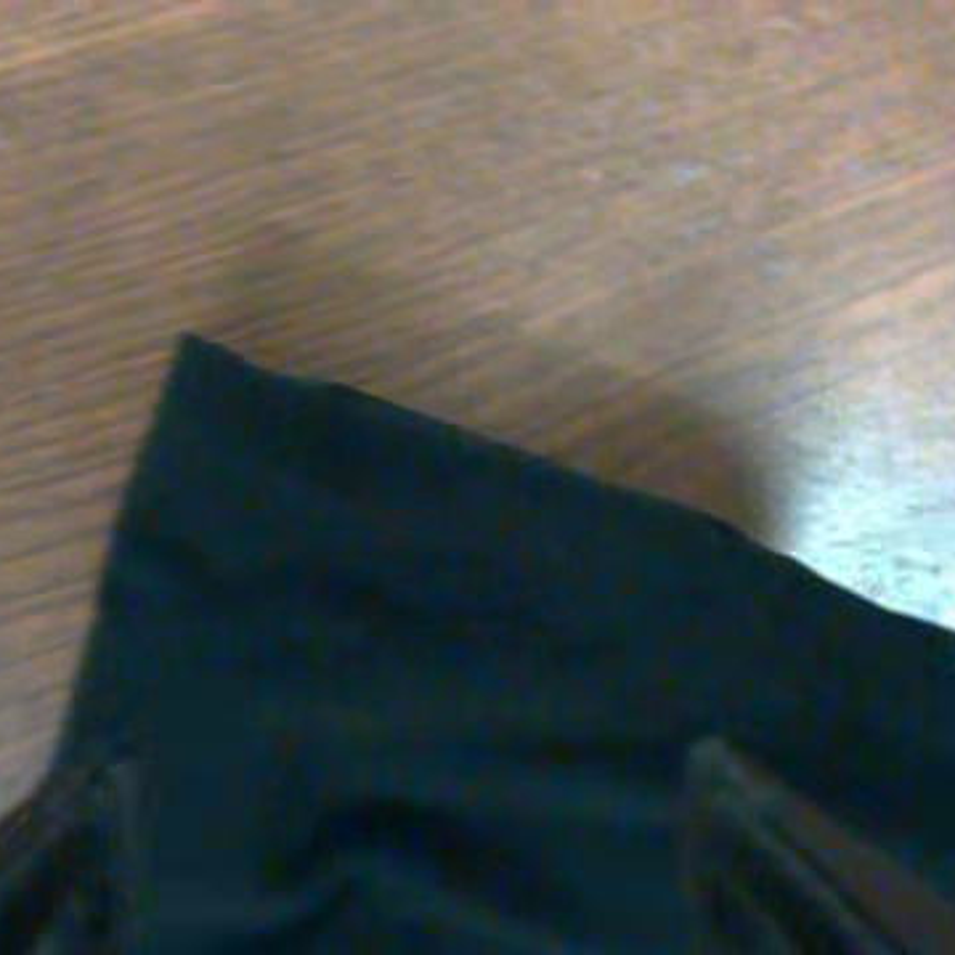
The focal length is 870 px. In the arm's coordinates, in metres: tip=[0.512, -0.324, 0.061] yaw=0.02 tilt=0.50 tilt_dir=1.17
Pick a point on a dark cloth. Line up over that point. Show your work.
Dark cloth: at (441, 611)
Going straight down, the gripper lands at: (332, 661)
Error right in the picture ≈ 0.020 m
Error up in the picture ≈ 0.009 m
Picture right, in the arm's axes = (cos(yaw), sin(yaw)) = (cos(0.02), sin(0.02)) = (1.000, 0.020)
Picture up, in the arm's axes = (-sin(yaw), cos(yaw)) = (-0.020, 1.000)
Move = error right * picture right + error up * picture up = 0.020 * (1.000, 0.020) + 0.009 * (-0.020, 1.000) = (0.020, 0.009) m
New position = tip + move = (0.512, -0.324) + (0.020, 0.009) = (0.532, -0.315) m
Length of the move = sqrt(0.020^2 + 0.009^2) = 0.022 m
Lined up to begin with (within 0.02 m)? 0.022 >= 0.02, so no
